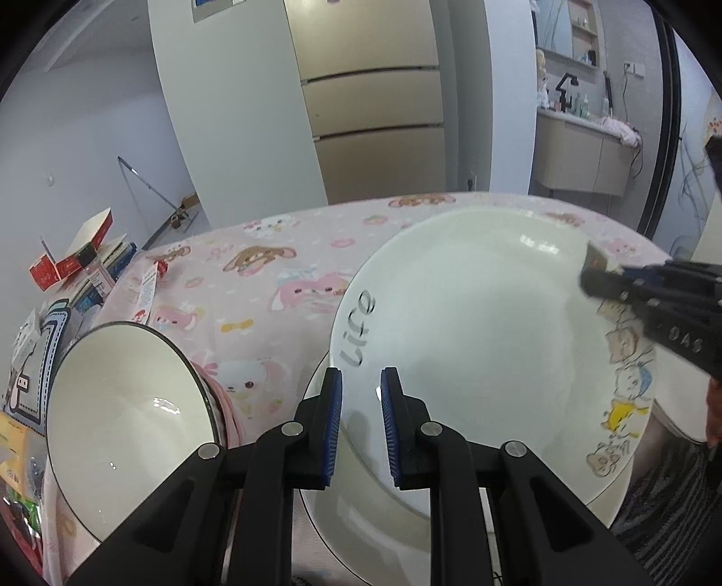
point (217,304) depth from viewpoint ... 26.9 centimetres
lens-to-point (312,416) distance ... 8.7 centimetres
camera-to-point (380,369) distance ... 15.1 centimetres
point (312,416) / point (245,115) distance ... 173.1 centimetres
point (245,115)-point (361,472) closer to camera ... Point (361,472)
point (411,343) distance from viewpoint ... 16.5 centimetres
